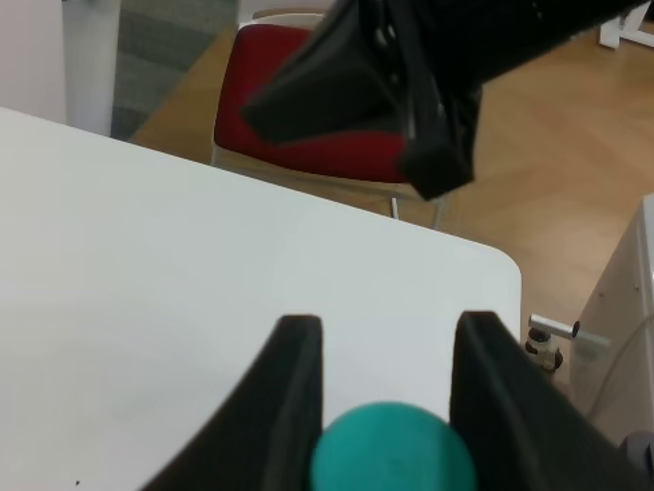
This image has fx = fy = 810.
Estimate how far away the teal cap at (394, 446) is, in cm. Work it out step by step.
True span ≈ 1.9 cm
Edge pixels: (317, 446), (464, 446)
Apparent span = 464 - 317 = 147 px
Depth = focal length · true span / apparent span = 810 · 1.9 / 147 = 10.5 cm
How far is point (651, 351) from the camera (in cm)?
99.6
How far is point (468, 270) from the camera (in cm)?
61.9
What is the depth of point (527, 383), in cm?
9.8
